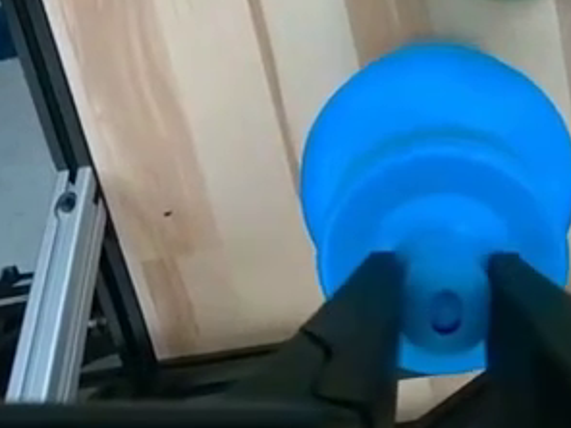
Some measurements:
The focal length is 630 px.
The z-distance from the camera to the surface at column 220, row 297 is 13.4 inches.
The depth of the blue bottle at column 438, row 189 is 4.6 inches.
In this photo, of the surface at column 137, row 417 and the surface at column 14, row 101, the one closer to the camera is the surface at column 137, row 417.
Straight-line distance, the surface at column 303, row 56 to the blue bottle at column 438, row 189: 7.4 inches.
The distance from the camera to the surface at column 62, row 105 is 13.1 inches.
The range from the camera to the surface at column 303, row 56 is 11.4 inches.
Of the surface at column 537, row 322 and the surface at column 114, row 311, the camera is closer to the surface at column 537, row 322.
